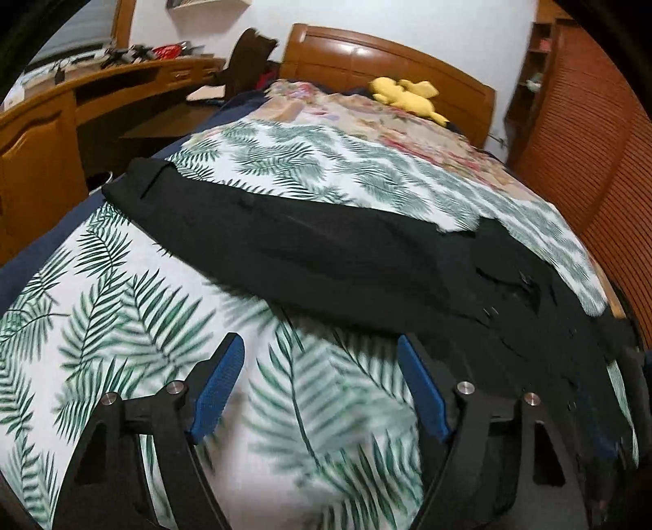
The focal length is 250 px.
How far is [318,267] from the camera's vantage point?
196mm

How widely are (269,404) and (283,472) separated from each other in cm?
4.4

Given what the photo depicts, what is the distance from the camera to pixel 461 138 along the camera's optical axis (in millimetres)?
1120

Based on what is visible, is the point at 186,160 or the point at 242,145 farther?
the point at 242,145

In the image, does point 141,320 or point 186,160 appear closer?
point 141,320

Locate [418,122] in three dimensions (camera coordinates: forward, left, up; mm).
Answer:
(1046, -508, 788)

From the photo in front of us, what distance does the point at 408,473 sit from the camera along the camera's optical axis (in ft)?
0.38

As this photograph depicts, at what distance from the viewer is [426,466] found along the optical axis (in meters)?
0.12

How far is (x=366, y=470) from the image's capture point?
4.60 inches

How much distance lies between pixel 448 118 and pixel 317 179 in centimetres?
150.3

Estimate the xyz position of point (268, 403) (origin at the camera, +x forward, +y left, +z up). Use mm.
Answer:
(135, 31, -77)

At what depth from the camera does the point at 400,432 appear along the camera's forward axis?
0.14 m

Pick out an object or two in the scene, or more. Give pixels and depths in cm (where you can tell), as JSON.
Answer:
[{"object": "louvred wardrobe", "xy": [591, 143]}, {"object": "leaf-print sheet", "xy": [122, 310], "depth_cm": 14.9}]

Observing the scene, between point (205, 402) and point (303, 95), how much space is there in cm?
128.2

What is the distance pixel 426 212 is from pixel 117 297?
410mm

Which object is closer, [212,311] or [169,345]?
[169,345]

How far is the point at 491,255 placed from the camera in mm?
290

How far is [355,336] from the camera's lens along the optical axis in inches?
7.23
